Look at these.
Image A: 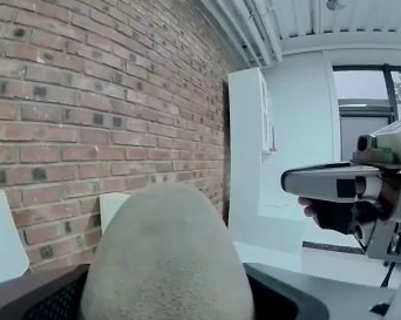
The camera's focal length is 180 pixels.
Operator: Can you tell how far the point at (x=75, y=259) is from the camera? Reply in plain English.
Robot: By my estimate, the point at (x=75, y=259) is 43 centimeters from the camera.
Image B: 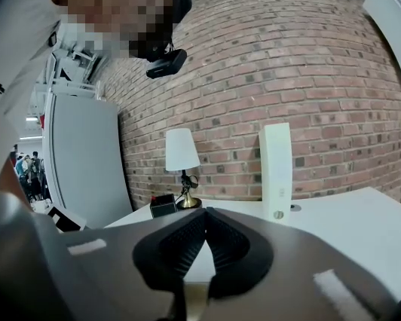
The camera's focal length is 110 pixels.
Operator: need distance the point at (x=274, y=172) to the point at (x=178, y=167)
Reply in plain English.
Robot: The segment joining the point at (x=274, y=172) and the point at (x=178, y=167) has a length of 34 centimeters.
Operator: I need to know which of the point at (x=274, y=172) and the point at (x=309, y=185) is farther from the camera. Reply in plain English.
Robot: When the point at (x=274, y=172) and the point at (x=309, y=185) are compared by camera distance, the farther is the point at (x=309, y=185).
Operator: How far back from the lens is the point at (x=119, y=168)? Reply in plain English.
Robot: The point at (x=119, y=168) has a depth from the camera of 83 centimeters.
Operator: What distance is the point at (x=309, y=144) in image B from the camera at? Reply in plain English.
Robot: The camera is separated from the point at (x=309, y=144) in image B by 37 centimeters.
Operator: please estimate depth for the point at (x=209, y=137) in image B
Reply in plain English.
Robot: Looking through the camera, the point at (x=209, y=137) in image B is about 56 centimeters away.
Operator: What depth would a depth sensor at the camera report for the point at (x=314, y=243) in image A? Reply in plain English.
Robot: The camera is separated from the point at (x=314, y=243) in image A by 216 centimeters.
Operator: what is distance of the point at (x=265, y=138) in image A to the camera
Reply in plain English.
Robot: The distance from the camera to the point at (x=265, y=138) in image A comes out to 145 centimeters.
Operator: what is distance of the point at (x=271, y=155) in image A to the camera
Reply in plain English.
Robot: Looking through the camera, the point at (x=271, y=155) in image A is about 227 centimeters away.
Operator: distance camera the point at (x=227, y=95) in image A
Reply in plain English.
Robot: From the lens, the point at (x=227, y=95) in image A is about 161 centimeters away.
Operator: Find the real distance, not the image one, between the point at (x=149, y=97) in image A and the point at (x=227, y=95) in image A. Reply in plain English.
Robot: As the crow flies, the point at (x=149, y=97) in image A to the point at (x=227, y=95) in image A is 103 centimeters.
